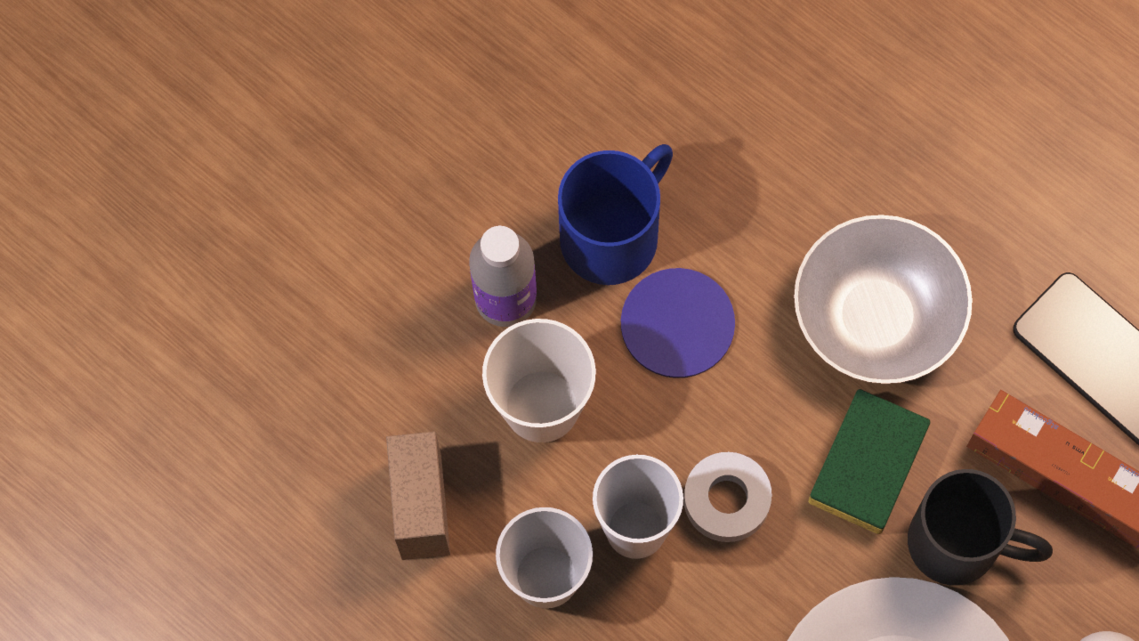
Depth estimate for the cup at [637, 504], please. In m, please. Roughly is fine.
2.0 m
Depth estimate for the mug at [611, 214], please. In m, please. Roughly is fine.
2.1 m
Depth estimate for point [900, 255], please. In m, please. Roughly is fine.
2.0 m
Depth estimate for the sponge at [868, 461], please. In m, please. Roughly is fine.
2.0 m
